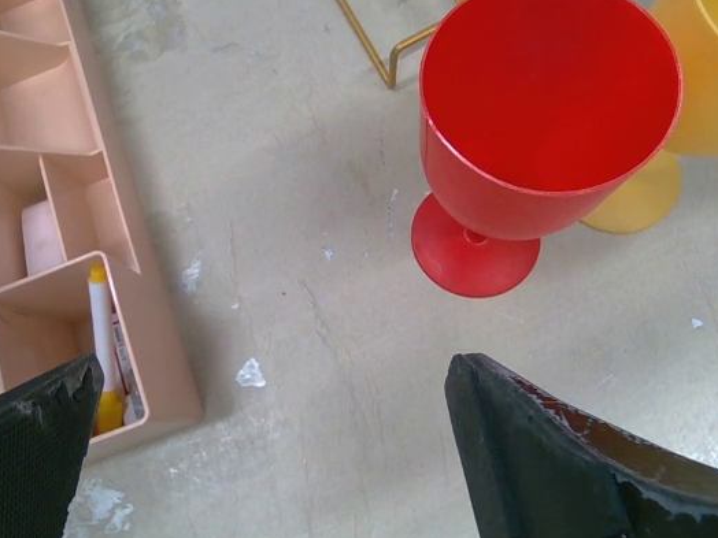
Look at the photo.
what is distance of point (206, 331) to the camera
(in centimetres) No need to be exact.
Roughly 35cm.

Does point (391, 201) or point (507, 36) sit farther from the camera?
Probably point (391, 201).

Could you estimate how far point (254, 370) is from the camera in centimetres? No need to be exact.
Close to 34cm.

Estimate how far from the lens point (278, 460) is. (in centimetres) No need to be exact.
Somewhere near 33cm.

